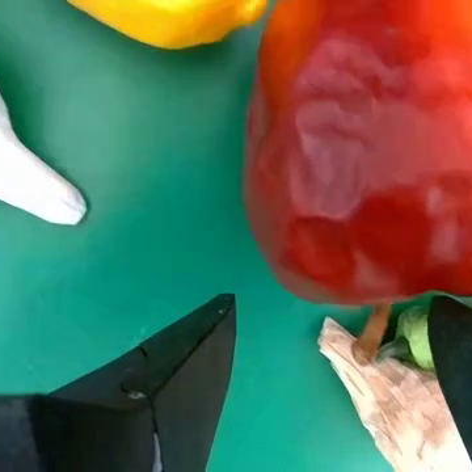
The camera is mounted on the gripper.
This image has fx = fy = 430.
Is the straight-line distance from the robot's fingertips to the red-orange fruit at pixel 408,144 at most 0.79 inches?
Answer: no
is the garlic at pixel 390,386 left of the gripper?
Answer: no
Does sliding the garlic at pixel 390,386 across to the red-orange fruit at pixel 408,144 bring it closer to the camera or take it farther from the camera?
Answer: closer
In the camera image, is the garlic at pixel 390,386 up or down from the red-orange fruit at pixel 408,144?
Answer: down
